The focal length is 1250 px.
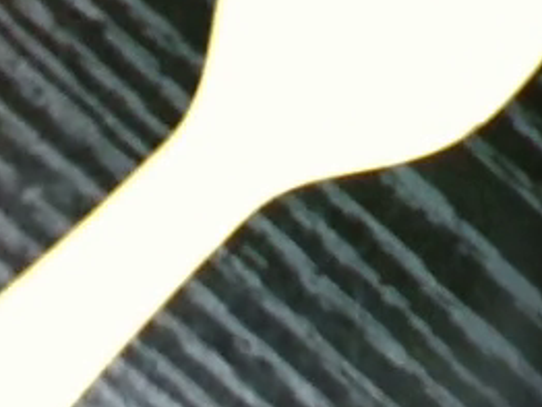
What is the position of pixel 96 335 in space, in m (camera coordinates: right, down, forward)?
(-0.021, 0.016, 0.156)

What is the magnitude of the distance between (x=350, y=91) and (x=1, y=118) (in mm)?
43

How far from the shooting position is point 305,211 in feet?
0.506

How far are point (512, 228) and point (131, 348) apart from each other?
4.9 centimetres

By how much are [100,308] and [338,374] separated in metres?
0.030

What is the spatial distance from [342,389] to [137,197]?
35mm

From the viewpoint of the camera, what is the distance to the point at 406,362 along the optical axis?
15.7 centimetres

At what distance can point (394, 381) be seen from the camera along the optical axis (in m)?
0.157

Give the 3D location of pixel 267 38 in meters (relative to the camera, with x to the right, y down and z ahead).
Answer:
(0.000, -0.019, 0.145)

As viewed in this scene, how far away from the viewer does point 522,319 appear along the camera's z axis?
0.154 m

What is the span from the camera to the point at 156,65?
153 millimetres

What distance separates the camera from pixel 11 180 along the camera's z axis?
0.157m

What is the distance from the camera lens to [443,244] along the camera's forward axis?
0.504 ft

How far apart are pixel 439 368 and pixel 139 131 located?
0.047 m

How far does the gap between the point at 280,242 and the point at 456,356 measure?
0.086 ft

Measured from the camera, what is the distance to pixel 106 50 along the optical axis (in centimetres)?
15.3

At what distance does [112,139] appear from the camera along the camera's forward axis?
155 millimetres

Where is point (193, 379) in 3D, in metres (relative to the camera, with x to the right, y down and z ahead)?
(-0.009, 0.022, 0.159)
